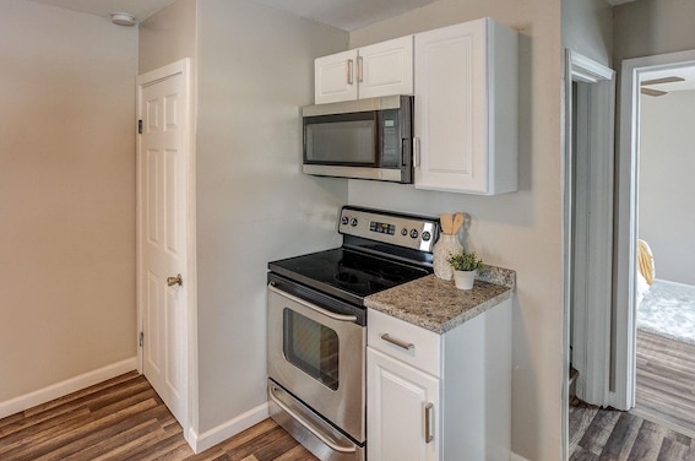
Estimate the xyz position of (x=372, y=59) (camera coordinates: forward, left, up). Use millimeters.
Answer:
(2136, -124, 863)

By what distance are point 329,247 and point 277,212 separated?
48cm

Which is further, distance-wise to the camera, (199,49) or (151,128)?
(151,128)

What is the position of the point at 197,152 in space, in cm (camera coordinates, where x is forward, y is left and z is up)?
(212, 74, 39)

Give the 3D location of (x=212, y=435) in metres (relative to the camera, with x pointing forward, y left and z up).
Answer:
(2.27, 0.71, -1.09)

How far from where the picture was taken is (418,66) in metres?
1.94

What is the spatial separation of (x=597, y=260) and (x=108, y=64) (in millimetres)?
3206

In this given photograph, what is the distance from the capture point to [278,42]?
7.82ft

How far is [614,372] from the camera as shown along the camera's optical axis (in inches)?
101

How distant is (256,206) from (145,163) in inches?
34.2

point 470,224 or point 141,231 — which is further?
point 141,231

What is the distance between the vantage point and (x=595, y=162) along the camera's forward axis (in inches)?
96.3

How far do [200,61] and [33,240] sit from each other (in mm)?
1475

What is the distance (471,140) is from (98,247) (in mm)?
2380

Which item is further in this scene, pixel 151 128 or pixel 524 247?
pixel 151 128

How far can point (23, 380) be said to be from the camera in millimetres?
2549

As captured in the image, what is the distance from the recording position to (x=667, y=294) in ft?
15.4

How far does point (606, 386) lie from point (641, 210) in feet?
11.7

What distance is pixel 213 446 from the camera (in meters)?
2.27

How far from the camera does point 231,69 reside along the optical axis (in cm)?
220

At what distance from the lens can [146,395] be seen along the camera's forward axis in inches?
107
